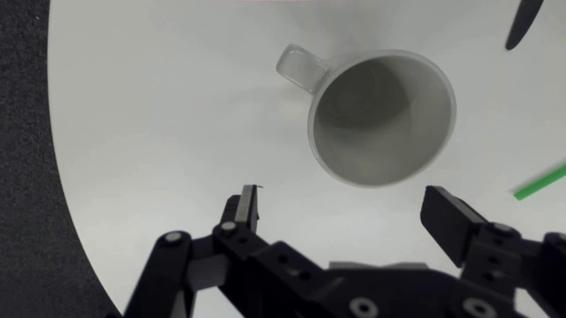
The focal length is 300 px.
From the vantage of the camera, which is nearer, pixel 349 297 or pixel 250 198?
pixel 349 297

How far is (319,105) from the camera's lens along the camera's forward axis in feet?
0.930

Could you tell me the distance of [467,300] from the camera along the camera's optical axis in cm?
7.0

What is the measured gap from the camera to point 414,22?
253 mm

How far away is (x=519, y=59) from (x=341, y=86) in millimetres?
155

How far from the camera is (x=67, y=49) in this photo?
0.271 m

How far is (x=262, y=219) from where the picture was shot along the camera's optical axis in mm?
348

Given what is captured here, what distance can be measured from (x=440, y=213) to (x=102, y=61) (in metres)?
0.294

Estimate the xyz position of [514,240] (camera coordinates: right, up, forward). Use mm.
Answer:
(85, -30, 108)

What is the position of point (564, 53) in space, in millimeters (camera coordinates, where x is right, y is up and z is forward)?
(246, 91, 261)

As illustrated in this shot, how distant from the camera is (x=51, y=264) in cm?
143.1

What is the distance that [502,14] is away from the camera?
0.249 meters

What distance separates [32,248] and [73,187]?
56.54 inches

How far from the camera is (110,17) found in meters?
0.259

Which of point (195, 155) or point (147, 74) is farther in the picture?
point (195, 155)

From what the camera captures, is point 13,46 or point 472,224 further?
point 13,46

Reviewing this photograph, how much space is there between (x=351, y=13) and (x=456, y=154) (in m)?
0.175
